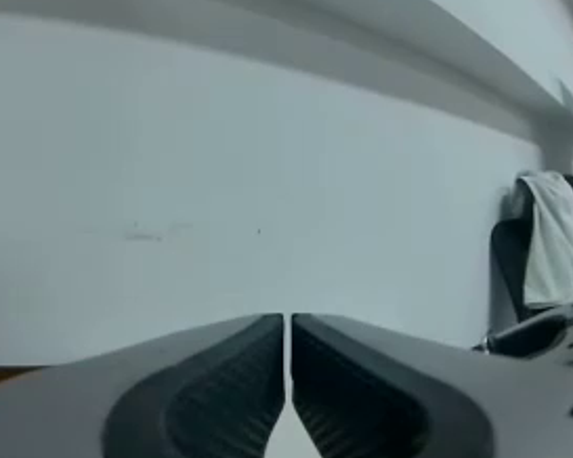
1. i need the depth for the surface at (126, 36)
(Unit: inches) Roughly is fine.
14 inches
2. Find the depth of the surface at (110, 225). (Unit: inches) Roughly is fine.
15 inches
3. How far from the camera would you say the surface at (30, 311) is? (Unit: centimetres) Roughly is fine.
34 centimetres
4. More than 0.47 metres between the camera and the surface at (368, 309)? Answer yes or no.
yes
